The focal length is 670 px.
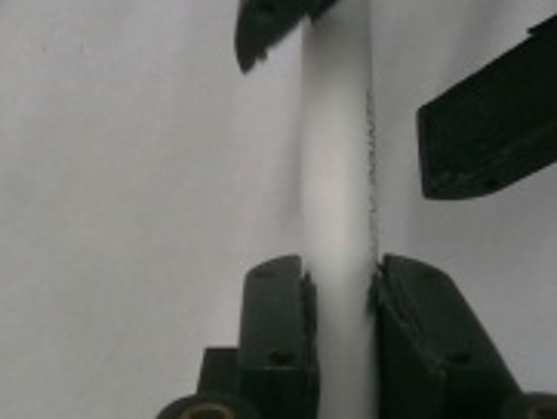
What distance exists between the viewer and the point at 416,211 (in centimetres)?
16.7

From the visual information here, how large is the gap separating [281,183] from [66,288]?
58mm

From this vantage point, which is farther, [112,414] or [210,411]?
[112,414]

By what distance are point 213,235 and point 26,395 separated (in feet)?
0.189

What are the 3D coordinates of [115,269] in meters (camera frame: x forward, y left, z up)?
(0.159, 0.039, -0.015)

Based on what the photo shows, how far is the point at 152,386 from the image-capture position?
0.154m

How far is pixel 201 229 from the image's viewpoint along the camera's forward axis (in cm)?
16.2

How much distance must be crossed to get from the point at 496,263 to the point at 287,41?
76mm

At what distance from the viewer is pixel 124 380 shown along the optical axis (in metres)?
0.154

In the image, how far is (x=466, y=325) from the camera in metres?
0.082

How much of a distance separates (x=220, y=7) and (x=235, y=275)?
0.069 metres

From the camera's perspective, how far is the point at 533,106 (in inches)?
4.59

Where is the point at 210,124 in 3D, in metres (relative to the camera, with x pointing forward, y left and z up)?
(0.168, 0.017, 0.021)

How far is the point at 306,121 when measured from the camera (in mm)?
94

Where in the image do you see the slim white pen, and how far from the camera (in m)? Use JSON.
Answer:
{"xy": [336, 195], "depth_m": 0.089}

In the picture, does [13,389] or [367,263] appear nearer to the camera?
[367,263]

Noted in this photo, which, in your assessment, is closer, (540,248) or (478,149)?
(478,149)

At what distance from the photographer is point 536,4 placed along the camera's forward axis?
0.180 meters
